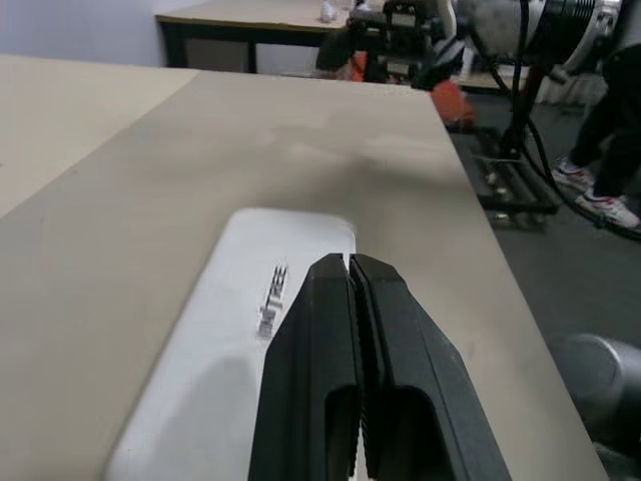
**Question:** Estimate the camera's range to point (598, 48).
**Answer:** Approximately 0.330 m.

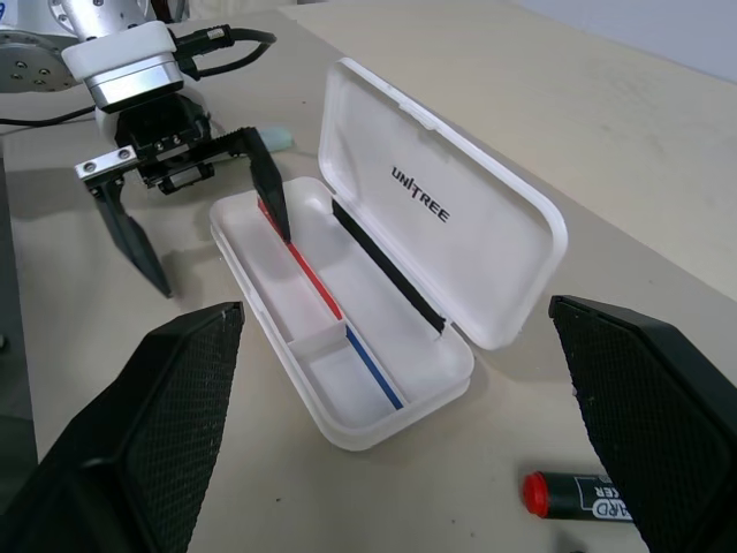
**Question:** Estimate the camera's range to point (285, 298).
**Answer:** Approximately 0.279 m.

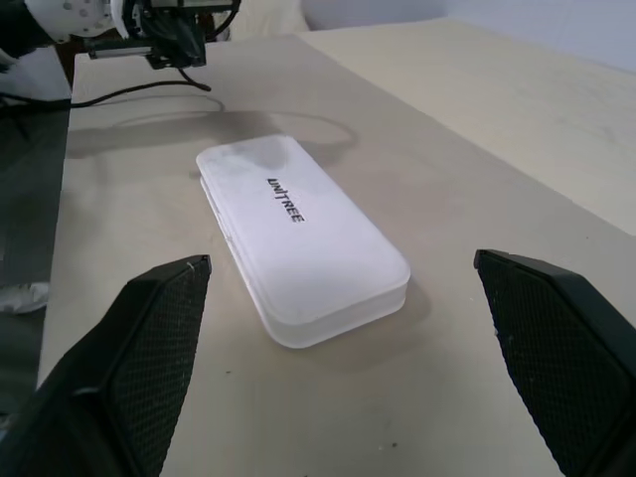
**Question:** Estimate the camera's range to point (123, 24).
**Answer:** Approximately 0.286 m.

